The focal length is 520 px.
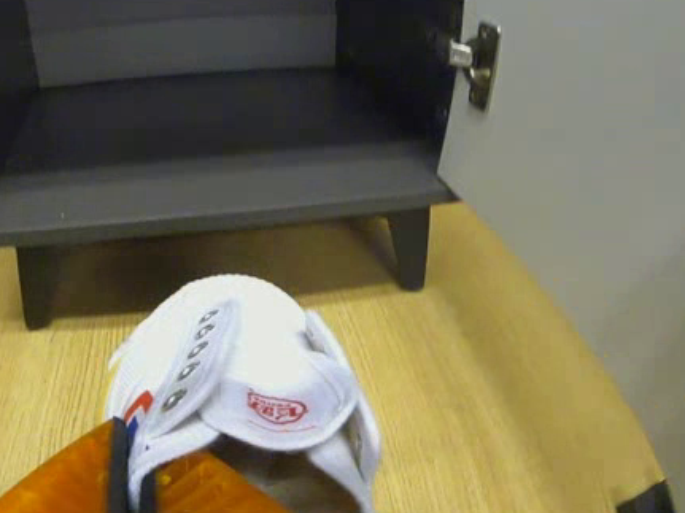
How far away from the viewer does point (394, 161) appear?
36.8 cm

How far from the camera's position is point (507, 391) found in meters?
0.35

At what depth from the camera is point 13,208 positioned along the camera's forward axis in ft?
0.89

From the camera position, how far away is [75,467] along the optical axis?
0.11m

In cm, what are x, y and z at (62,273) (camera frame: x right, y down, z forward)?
(-23.1, 2.0, 39.0)

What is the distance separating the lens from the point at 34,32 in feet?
1.33

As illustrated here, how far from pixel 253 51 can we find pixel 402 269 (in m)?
0.30

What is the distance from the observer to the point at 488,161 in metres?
0.31

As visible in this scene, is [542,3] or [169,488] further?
[542,3]

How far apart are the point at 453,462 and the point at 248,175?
0.819 ft

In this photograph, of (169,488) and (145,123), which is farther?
(145,123)

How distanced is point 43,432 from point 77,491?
0.22m

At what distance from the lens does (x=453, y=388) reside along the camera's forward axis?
1.150 feet

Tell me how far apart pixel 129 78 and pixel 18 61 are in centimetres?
12.9

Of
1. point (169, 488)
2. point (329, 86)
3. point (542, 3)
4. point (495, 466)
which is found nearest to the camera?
point (169, 488)

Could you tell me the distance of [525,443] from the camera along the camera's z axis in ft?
1.04

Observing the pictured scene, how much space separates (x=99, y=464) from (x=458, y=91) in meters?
0.31

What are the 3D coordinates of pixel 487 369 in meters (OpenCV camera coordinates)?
(0.111, 0.092, 0.366)

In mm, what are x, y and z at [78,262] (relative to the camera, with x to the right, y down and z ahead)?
(-223, 9, 405)

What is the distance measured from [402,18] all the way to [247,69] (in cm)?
20.9

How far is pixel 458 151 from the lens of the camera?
338 mm

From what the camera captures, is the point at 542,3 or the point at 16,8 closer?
the point at 542,3

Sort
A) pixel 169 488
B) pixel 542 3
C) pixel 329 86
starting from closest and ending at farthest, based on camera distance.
pixel 169 488, pixel 542 3, pixel 329 86
